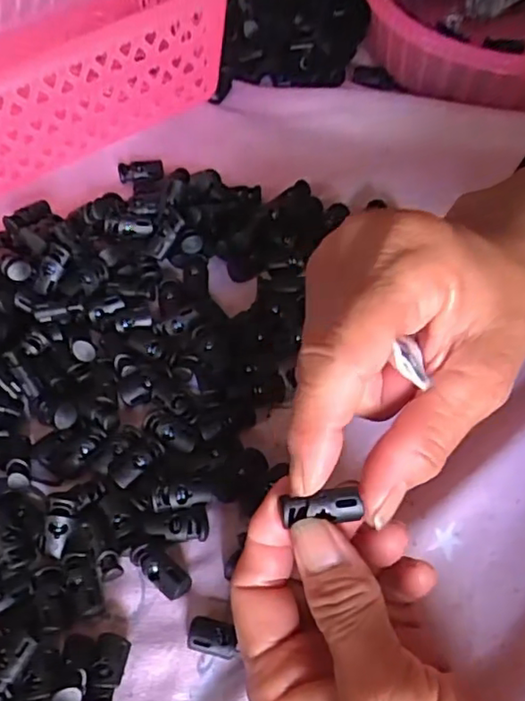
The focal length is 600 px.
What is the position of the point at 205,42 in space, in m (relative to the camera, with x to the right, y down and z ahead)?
(-0.033, -0.170, 0.372)

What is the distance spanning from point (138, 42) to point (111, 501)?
0.243 metres

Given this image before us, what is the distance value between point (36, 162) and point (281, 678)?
317 mm

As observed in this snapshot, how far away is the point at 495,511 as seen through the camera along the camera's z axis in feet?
0.850

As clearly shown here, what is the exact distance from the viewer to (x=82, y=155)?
0.386 meters

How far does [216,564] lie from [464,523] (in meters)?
0.109

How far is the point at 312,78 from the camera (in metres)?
0.431

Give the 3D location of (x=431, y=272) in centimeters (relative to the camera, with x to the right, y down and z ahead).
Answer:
(5.0, -2.2, 18.6)

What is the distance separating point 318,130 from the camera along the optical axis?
40.8cm

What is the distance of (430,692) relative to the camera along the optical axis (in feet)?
0.506

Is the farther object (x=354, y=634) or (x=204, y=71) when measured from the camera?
(x=204, y=71)

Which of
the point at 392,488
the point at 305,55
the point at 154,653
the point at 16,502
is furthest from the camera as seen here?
the point at 305,55

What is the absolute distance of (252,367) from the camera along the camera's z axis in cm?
29.9

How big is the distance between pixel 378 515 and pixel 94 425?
0.146 m

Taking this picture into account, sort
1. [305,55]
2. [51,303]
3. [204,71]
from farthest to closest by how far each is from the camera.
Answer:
1. [305,55]
2. [204,71]
3. [51,303]

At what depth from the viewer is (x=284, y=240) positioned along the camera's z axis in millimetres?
350

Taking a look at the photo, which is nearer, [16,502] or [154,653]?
[154,653]

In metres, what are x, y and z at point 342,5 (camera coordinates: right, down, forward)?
(0.056, -0.240, 0.478)

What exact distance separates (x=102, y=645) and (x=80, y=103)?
0.285 metres

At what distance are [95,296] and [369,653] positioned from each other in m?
0.229

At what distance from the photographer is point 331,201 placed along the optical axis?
0.375 meters

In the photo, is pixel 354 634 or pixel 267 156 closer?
pixel 354 634

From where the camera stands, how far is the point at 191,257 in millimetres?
344
